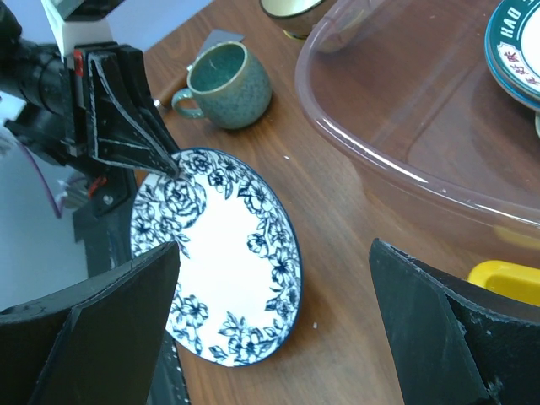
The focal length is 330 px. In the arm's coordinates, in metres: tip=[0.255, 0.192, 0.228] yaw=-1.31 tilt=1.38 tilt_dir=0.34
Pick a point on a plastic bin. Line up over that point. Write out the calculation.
Plastic bin: at (396, 86)
Spot straight below the gripper: (359, 320)
Offset right in the picture ≈ 0.081 m
Offset up in the picture ≈ 0.279 m
Picture right, in the arm's axes = (cos(yaw), sin(yaw)) = (cos(-1.31), sin(-1.31)) = (0.258, -0.966)
Picture up, in the arm's axes = (-sin(yaw), cos(yaw)) = (0.966, 0.258)
Move = offset right * picture right + offset up * picture up = 0.081 * (0.258, -0.966) + 0.279 * (0.966, 0.258) = (0.290, -0.006) m
New position = tip + move = (0.255, 0.192) + (0.290, -0.006) = (0.545, 0.186) m
Length of the move = sqrt(0.290^2 + (-0.006)^2) = 0.290 m
Already lined up (within 0.02 m)? 0.290 >= 0.02, so no
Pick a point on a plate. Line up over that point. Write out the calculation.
Plate: at (234, 307)
Spot straight below the gripper: (359, 320)
Offset right in the picture ≈ -0.114 m
Offset up in the picture ≈ 0.012 m
Picture right, in the arm's axes = (cos(yaw), sin(yaw)) = (cos(-1.31), sin(-1.31)) = (0.258, -0.966)
Picture up, in the arm's axes = (-sin(yaw), cos(yaw)) = (0.966, 0.258)
Move = offset right * picture right + offset up * picture up = -0.114 * (0.258, -0.966) + 0.012 * (0.966, 0.258) = (-0.018, 0.113) m
New position = tip + move = (0.255, 0.192) + (-0.018, 0.113) = (0.237, 0.305) m
Length of the move = sqrt((-0.018)^2 + 0.113^2) = 0.114 m
Already lined up (within 0.02 m)? 0.114 >= 0.02, so no
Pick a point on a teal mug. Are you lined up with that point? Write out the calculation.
Teal mug: at (229, 86)
Spot straight below the gripper: (359, 320)
Offset right in the picture ≈ -0.115 m
Offset up in the picture ≈ 0.276 m
Picture right, in the arm's axes = (cos(yaw), sin(yaw)) = (cos(-1.31), sin(-1.31)) = (0.258, -0.966)
Picture up, in the arm's axes = (-sin(yaw), cos(yaw)) = (0.966, 0.258)
Move = offset right * picture right + offset up * picture up = -0.115 * (0.258, -0.966) + 0.276 * (0.966, 0.258) = (0.237, 0.182) m
New position = tip + move = (0.255, 0.192) + (0.237, 0.182) = (0.492, 0.374) m
Length of the move = sqrt(0.237^2 + 0.182^2) = 0.299 m
Lined up (within 0.02 m)? 0.299 >= 0.02, so no
